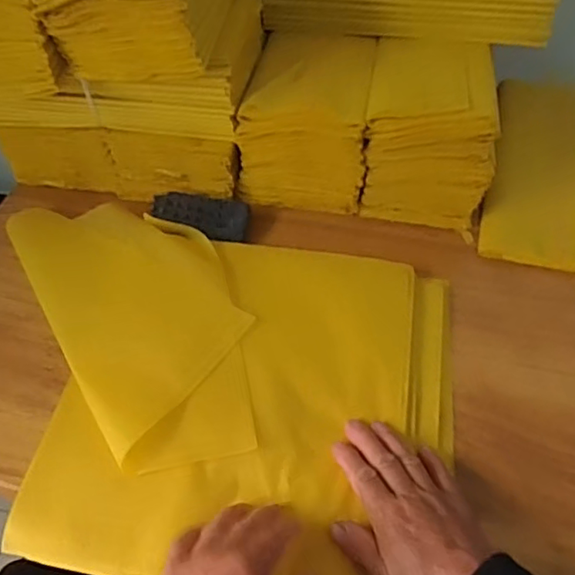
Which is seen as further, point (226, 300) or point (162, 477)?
point (226, 300)

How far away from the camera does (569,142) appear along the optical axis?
66.2 centimetres

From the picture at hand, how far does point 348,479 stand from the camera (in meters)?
0.434

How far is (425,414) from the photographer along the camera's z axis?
18.99 inches

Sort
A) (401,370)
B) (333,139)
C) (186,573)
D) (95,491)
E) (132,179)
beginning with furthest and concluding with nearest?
1. (132,179)
2. (333,139)
3. (401,370)
4. (95,491)
5. (186,573)

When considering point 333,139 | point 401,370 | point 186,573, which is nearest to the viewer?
point 186,573

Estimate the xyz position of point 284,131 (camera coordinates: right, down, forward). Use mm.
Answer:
(-3, -154, 560)

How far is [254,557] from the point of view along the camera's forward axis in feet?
1.100

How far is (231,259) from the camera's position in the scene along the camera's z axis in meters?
0.576

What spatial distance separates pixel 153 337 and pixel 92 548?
7.14 inches

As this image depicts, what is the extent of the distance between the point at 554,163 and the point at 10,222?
0.620 m

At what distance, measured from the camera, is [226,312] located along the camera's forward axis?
53.0 cm

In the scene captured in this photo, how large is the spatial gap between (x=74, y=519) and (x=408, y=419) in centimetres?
27.9

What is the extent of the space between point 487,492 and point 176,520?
0.246 metres

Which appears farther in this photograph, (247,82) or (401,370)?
(247,82)

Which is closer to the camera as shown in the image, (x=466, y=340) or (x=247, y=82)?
(x=466, y=340)

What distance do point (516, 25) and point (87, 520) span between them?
631 millimetres

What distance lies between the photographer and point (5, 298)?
22.82 inches

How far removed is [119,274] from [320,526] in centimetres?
30.4

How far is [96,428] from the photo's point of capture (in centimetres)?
45.8

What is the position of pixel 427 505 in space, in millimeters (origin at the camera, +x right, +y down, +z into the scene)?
(100, 156, 400)

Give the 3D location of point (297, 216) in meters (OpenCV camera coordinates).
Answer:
(0.012, -0.081, 0.642)

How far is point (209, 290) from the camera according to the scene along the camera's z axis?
54.6 centimetres
